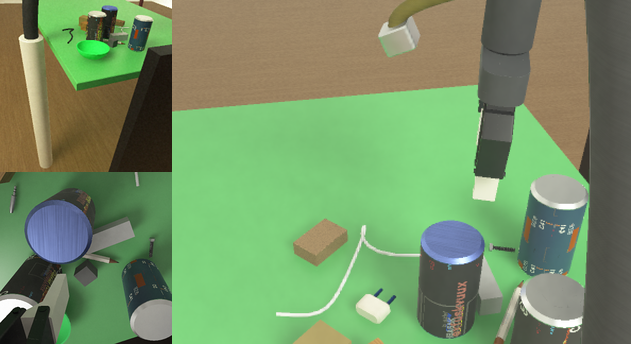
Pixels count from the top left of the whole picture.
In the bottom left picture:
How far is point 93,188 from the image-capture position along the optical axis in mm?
290

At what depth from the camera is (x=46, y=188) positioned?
0.295m

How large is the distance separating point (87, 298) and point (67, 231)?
0.683 feet

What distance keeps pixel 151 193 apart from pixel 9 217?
21.8cm

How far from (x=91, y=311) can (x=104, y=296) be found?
0.043 metres

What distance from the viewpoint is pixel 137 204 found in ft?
0.962

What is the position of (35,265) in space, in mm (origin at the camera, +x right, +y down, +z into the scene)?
(-72, 11, 295)

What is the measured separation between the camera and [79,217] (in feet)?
0.608

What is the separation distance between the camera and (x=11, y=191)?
30.1 centimetres

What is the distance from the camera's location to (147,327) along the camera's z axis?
236 millimetres

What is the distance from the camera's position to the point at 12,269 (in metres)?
0.356

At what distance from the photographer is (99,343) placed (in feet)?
1.378

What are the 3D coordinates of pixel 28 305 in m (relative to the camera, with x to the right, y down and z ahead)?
(-0.065, 0.053, 0.232)

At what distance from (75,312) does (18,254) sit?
15.0cm

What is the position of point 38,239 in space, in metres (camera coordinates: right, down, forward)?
(-0.045, -0.018, 0.198)

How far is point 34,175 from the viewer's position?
0.289 metres
